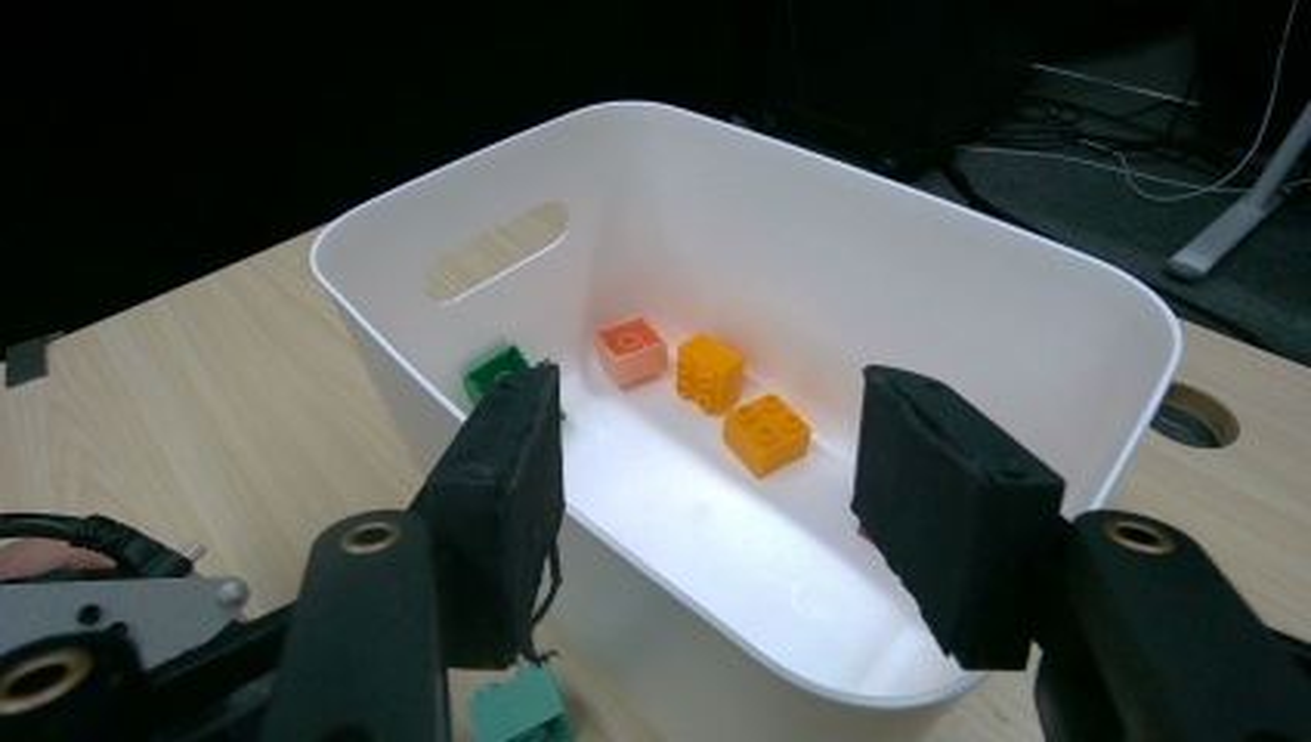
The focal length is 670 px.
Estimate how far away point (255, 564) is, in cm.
31.8
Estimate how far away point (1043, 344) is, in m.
0.242
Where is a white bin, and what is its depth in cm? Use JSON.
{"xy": [947, 310], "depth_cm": 26.8}
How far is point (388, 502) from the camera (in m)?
0.341
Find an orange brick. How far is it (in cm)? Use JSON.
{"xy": [768, 431], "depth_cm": 33.0}
